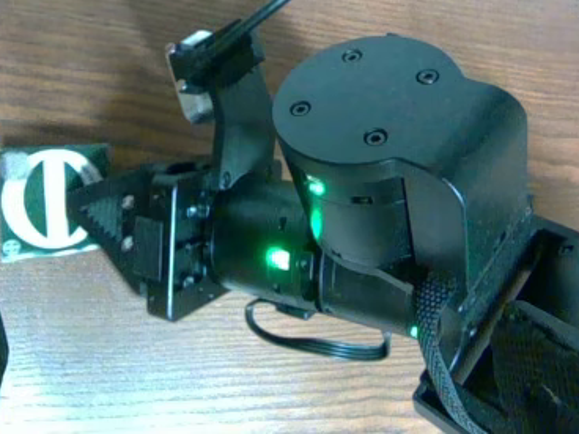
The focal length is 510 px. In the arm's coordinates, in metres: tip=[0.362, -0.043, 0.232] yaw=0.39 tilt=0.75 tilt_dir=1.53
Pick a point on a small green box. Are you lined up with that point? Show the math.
Small green box: at (43, 172)
Spot straight below the gripper: (102, 280)
Offset right in the image ≈ -0.039 m
Offset up in the image ≈ 0.060 m
Image right, in the arm's axes = (cos(yaw), sin(yaw)) = (cos(0.39), sin(0.39)) = (0.925, 0.380)
Image up, in the arm's axes = (-sin(yaw), cos(yaw)) = (-0.380, 0.925)
Move = offset right · image right + offset up · image up = -0.039 · (0.925, 0.380) + 0.060 · (-0.380, 0.925) = (-0.059, 0.041) m
Goal = tip + move = (0.362, -0.043) + (-0.059, 0.041) = (0.303, -0.002) m
Length of the move = √((-0.059)² + 0.041²) = 0.072 m
Lined up (within 0.02 m)? 0.072 ≥ 0.02, so no
